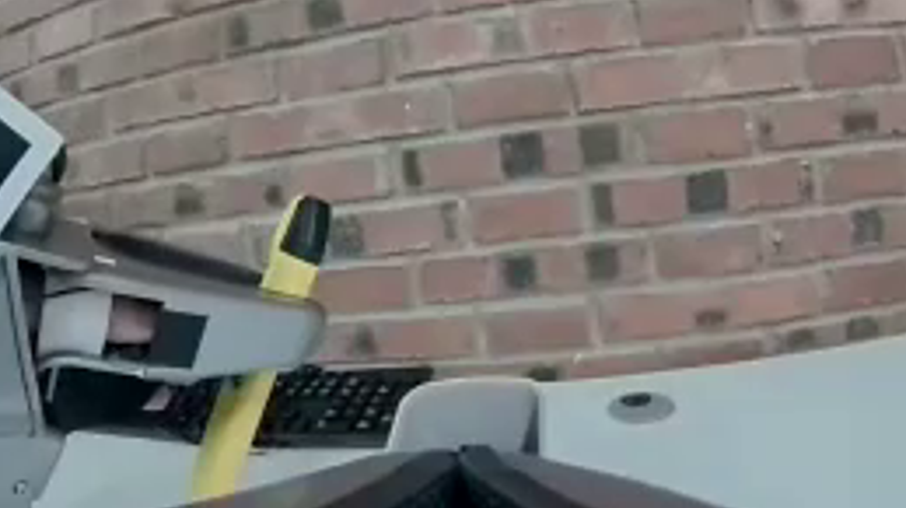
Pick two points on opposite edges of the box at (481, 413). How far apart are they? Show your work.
Real size ≈ 9.2 cm
Edges: (397, 413), (540, 413)
Apparent size = 540 - 397 = 143 px
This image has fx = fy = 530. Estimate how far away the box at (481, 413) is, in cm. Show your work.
Depth = focal length * real size / apparent size = 530 * 9.2 / 143 = 34.1 cm
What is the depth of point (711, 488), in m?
0.303
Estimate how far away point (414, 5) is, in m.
0.507
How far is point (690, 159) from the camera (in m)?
0.486
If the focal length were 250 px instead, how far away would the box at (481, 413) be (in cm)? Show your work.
Depth = focal length * real size / apparent size = 250 * 9.2 / 143 = 16.1 cm
